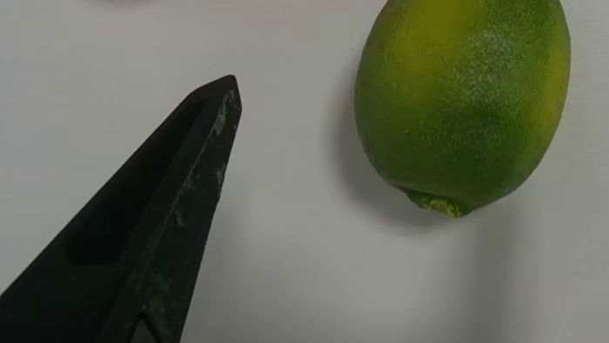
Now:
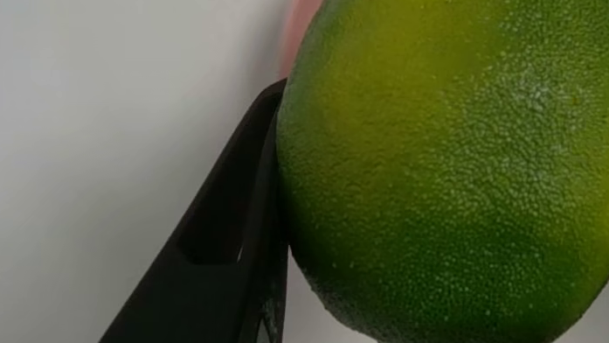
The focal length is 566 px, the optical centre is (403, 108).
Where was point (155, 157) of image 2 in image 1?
out of view
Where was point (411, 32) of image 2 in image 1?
moved
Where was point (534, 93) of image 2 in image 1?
moved
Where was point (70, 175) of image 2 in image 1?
out of view
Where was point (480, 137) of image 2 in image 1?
moved
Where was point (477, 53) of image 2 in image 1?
moved
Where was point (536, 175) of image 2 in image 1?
moved
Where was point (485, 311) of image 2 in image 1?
on the gripper
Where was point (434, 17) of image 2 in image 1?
moved
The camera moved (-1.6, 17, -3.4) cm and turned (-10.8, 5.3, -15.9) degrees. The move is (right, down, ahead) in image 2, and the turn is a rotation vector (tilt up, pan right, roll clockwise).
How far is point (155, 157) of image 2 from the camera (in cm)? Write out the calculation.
Match in image 1: out of view, so can't triangulate
Depth by eye ≈ 27.3 cm
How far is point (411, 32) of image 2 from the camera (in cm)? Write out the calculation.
Match in image 1: it moved, so can't triangulate
Depth by eye ≈ 8.7 cm
